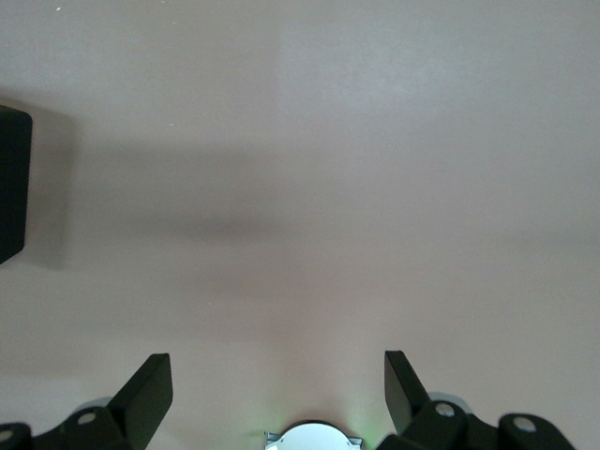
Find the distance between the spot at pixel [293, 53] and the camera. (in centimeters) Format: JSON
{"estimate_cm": 48.6}

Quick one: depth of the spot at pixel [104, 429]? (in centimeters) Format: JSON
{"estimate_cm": 9.9}

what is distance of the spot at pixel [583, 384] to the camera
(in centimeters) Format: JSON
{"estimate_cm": 64.6}

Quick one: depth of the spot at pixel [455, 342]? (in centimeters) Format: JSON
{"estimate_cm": 62.2}

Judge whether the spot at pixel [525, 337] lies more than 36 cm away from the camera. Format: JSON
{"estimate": true}

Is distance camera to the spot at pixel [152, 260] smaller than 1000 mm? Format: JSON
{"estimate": true}

